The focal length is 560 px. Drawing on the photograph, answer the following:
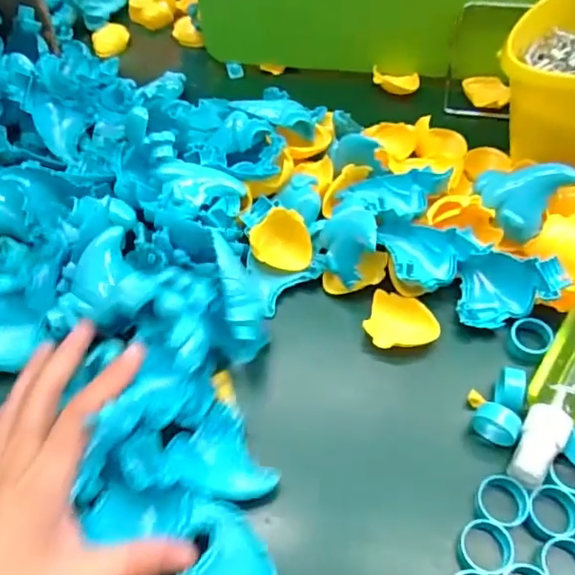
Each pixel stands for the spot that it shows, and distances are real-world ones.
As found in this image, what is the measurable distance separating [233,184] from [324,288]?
9.8cm

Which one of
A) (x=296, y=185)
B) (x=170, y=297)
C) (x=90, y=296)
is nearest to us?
(x=170, y=297)

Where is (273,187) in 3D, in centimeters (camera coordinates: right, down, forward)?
(-1.0, -7.3, 40.8)

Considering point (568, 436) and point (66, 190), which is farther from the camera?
point (66, 190)

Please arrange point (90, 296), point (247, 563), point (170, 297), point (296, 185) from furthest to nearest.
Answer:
1. point (296, 185)
2. point (90, 296)
3. point (170, 297)
4. point (247, 563)

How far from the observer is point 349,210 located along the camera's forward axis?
0.383 metres

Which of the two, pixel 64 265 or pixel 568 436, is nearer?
pixel 568 436

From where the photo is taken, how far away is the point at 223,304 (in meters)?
0.327

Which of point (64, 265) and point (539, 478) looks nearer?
point (539, 478)

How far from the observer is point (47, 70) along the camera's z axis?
46.7 cm

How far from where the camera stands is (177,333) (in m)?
0.312

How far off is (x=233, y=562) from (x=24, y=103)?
1.278ft

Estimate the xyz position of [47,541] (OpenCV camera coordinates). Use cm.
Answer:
(-11.0, 11.6, 25.5)

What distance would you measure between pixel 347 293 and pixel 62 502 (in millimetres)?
212

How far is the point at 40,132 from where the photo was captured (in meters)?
0.461

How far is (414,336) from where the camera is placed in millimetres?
346

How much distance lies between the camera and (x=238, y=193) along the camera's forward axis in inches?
15.56

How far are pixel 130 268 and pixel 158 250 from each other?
0.023 meters

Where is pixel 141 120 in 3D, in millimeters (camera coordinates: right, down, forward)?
(-106, -122, 408)

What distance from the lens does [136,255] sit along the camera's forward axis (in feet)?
1.230

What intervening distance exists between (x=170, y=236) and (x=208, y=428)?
0.430 feet

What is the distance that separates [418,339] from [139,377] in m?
0.168

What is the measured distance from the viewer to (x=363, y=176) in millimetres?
407
